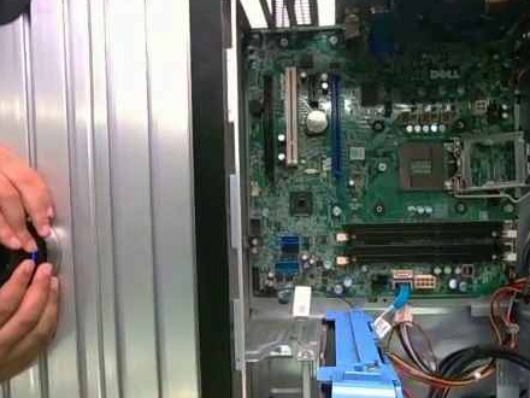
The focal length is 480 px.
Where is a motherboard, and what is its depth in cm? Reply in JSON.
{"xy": [389, 165], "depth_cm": 43.7}
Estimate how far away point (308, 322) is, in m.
0.429
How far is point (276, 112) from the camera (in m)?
0.434
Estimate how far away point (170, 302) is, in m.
0.467
